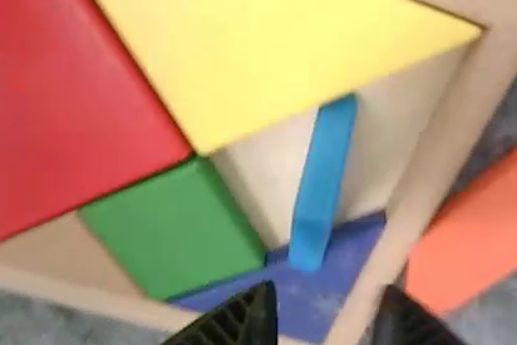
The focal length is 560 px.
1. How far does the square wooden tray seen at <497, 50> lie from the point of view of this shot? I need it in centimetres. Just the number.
12.2
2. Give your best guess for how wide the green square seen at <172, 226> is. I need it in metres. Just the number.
0.037
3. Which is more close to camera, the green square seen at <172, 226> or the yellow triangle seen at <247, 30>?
yellow triangle
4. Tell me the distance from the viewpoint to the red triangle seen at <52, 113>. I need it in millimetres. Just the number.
130
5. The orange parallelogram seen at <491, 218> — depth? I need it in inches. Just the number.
5.8
